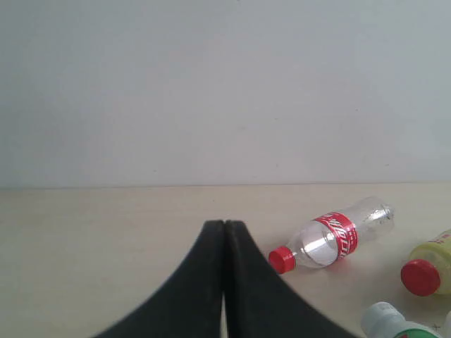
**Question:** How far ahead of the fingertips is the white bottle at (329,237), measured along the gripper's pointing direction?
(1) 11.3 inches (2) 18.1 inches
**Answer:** (1)

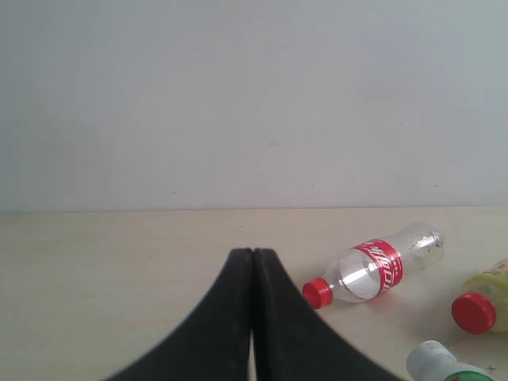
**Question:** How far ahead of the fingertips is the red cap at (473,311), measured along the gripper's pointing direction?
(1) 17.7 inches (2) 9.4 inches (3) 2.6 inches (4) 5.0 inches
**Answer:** (2)

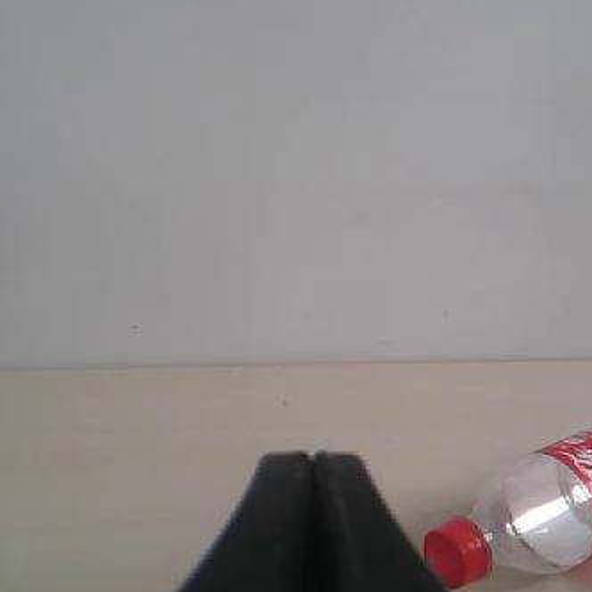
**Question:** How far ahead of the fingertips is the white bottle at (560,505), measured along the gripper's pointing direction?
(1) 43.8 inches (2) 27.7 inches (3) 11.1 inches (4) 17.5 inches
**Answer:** (3)

